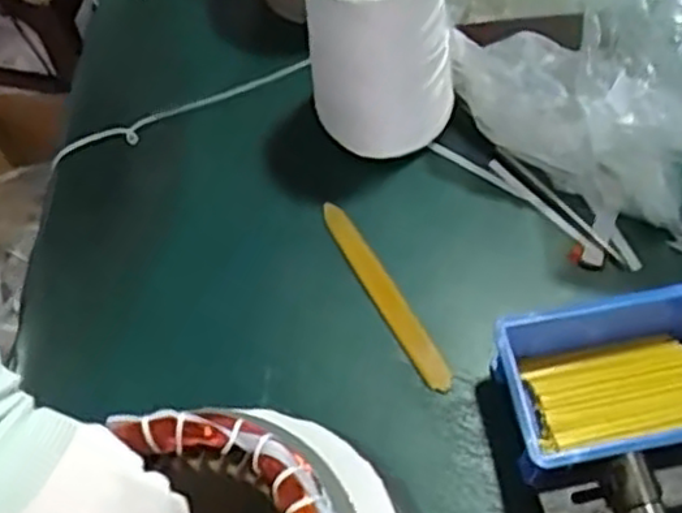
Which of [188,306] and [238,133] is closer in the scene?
[188,306]

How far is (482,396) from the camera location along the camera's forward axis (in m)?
0.548

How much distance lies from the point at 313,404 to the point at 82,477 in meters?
0.234

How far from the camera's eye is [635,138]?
512 mm

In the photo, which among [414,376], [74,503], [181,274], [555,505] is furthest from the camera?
[181,274]

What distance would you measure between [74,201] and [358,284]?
227mm

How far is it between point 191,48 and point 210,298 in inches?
9.43

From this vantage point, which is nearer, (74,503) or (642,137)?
(74,503)

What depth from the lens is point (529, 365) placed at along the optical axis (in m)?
0.542

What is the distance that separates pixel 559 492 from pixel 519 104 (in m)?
0.266

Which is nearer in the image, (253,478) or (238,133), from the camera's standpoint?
(253,478)

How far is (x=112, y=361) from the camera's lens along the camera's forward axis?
0.587m

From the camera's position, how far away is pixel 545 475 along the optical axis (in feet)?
1.641

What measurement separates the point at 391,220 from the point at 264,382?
0.157m

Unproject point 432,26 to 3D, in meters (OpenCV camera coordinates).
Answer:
(0.062, -0.155, 0.570)

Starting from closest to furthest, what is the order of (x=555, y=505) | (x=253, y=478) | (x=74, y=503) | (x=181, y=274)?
(x=74, y=503) < (x=253, y=478) < (x=555, y=505) < (x=181, y=274)

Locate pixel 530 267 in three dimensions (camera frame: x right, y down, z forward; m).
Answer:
(0.135, 0.008, 0.592)

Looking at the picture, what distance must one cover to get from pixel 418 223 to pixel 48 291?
0.272 m

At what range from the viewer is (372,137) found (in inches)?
25.75

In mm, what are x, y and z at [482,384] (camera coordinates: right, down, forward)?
(94, 85, 549)

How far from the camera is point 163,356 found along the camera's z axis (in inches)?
23.04

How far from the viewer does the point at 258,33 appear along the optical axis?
0.716 metres

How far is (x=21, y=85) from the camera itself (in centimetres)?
124.6
